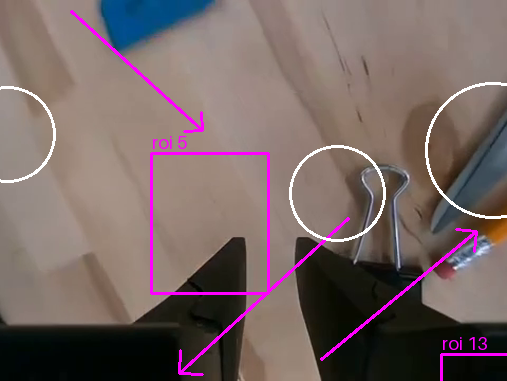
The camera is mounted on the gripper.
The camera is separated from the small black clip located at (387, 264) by 12.3 centimeters.
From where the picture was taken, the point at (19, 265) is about 18.0 centimeters away.
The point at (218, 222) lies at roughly 13.9 centimeters from the camera.
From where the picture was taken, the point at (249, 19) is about 11.8 centimeters away.
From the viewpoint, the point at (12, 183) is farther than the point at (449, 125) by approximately 5.9 centimeters.
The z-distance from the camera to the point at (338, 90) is 11.5 centimeters.
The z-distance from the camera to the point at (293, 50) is 11.6 centimeters.
